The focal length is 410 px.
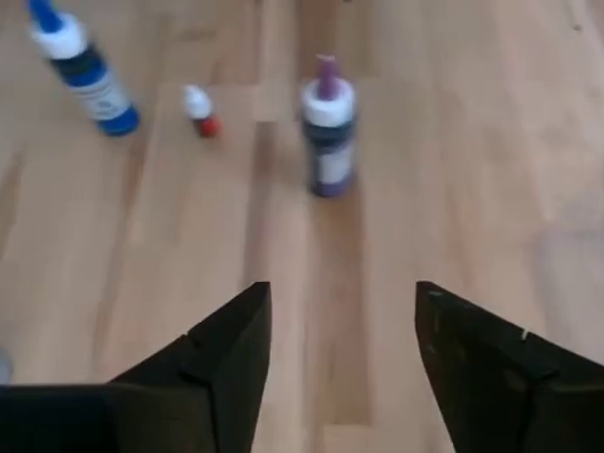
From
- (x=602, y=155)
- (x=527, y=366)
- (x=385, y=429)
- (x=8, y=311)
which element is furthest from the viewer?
(x=602, y=155)

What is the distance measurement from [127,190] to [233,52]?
0.535ft

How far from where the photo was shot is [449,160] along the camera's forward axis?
0.321 meters

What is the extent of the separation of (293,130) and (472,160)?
146mm

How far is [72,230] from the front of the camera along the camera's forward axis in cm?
31.0

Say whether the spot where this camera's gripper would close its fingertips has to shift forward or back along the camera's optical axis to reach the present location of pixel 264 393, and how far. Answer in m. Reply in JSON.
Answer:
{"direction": "forward", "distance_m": 0.148}

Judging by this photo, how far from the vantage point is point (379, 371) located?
25.9cm

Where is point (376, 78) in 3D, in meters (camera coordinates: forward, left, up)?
(0.359, -0.066, 0.131)

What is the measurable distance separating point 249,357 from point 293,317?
0.652 feet

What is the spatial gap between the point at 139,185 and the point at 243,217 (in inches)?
3.54

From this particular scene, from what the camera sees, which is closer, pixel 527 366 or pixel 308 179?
pixel 527 366

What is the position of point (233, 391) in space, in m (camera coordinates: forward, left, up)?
(0.071, 0.012, -0.029)

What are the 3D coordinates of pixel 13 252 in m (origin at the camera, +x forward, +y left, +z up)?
(0.305, 0.215, -0.019)

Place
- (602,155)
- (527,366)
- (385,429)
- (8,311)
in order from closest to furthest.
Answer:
(527,366) < (385,429) < (8,311) < (602,155)

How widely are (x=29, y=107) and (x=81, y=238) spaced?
149mm

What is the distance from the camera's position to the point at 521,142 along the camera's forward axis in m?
0.325

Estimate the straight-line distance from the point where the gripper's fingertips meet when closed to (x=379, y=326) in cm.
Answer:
17.4

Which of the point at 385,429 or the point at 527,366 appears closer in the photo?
the point at 527,366

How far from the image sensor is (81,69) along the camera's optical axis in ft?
0.921

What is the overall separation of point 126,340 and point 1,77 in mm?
288

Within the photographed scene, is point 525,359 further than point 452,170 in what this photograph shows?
No

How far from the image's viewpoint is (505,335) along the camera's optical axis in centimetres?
7.2

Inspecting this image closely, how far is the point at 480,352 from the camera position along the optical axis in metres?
0.072

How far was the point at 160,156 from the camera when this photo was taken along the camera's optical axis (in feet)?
1.100

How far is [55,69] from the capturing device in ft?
0.911

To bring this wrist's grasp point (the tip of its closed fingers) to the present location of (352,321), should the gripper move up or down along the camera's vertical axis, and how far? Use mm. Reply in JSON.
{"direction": "down", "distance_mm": 45}

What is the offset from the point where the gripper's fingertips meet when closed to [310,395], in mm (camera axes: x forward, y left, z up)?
(146, 7, -87)
